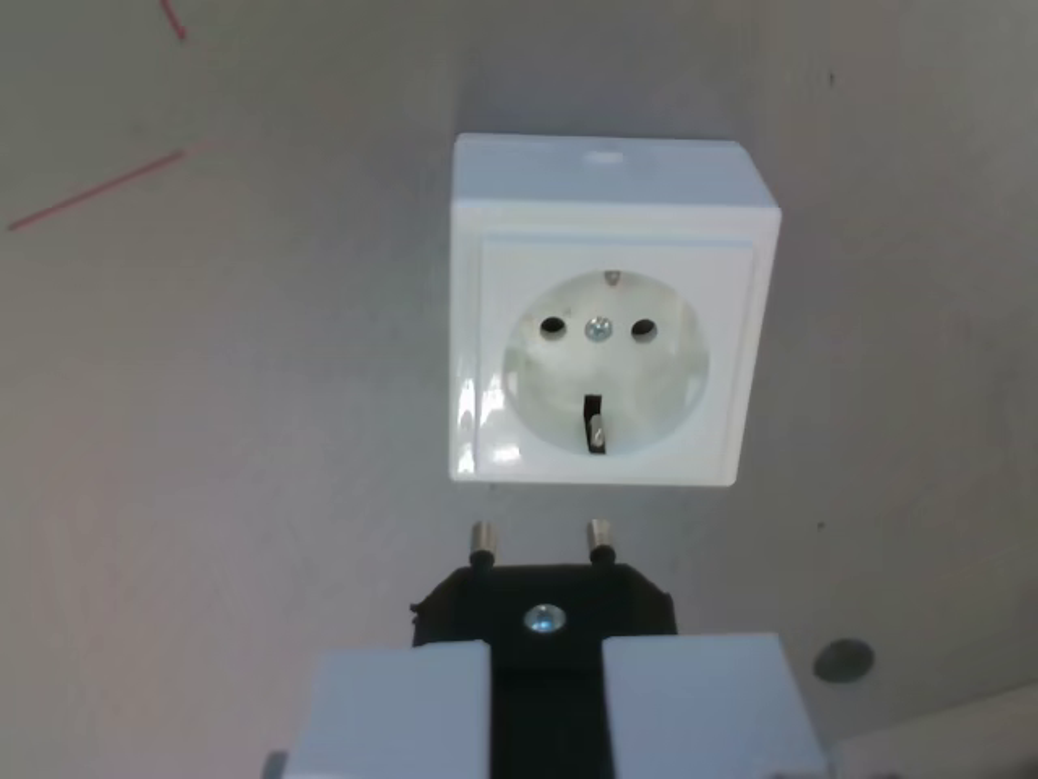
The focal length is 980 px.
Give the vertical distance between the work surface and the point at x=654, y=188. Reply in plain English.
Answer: Its height is 1.5in.
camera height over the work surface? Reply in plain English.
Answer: It's 8.8in up.
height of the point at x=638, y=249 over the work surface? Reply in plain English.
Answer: Its height is 2.1in.
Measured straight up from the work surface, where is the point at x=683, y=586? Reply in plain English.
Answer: It's 0.0in up.
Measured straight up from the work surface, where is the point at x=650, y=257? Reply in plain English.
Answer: It's 2.1in up.
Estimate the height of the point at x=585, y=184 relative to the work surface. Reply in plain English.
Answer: It's 1.5in up.
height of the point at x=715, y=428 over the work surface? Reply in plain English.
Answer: Its height is 2.1in.
